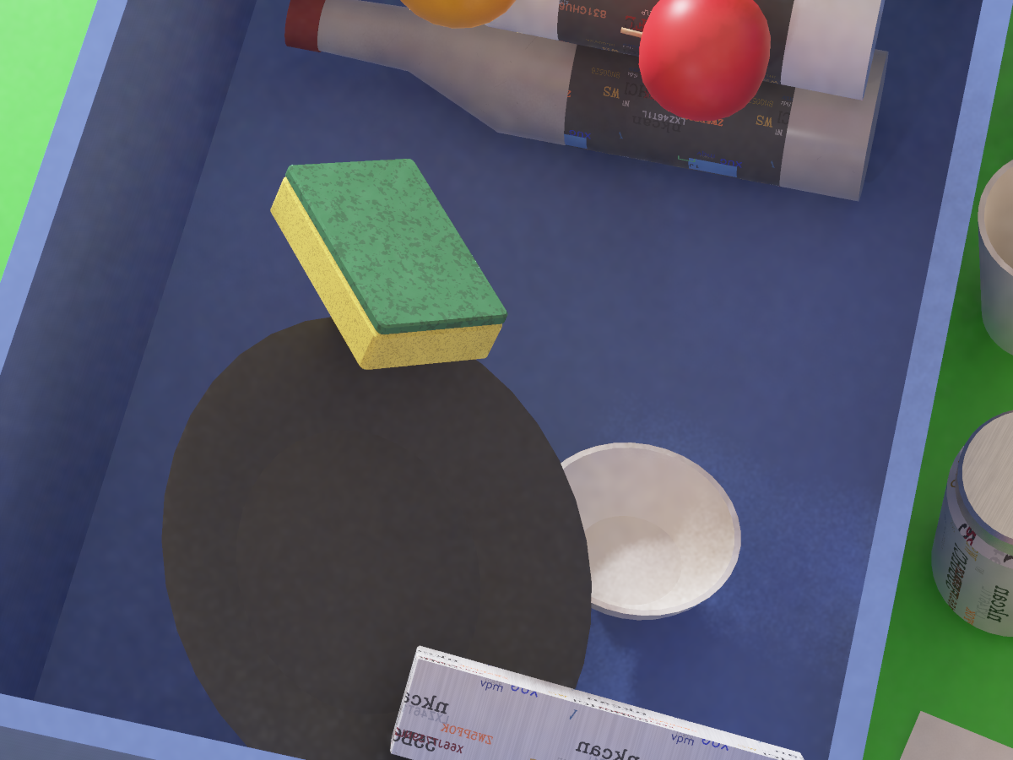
Seen from the camera, the sponge at pixel <387, 263> lies at a depth of 1.45 metres.
The actual distance between the plate at pixel <364, 540> and the bowl at pixel <652, 529> is close to 0.17 metres.
The estimated distance from the sponge at pixel <387, 263> to the bottle at pixel <604, 98> is 0.22 metres.
In the real scene, the spot at pixel <366, 562> and the spot at pixel <513, 452> are separated by 0.09 metres, point to point.
The image puts the spot at pixel <826, 449> at a depth of 1.61 metres.
Going straight from the spot at pixel <434, 365> to the spot at pixel <826, 449> covers 0.23 metres.
Seen from the camera, the spot at pixel <495, 261> lies at a depth of 1.67 metres.
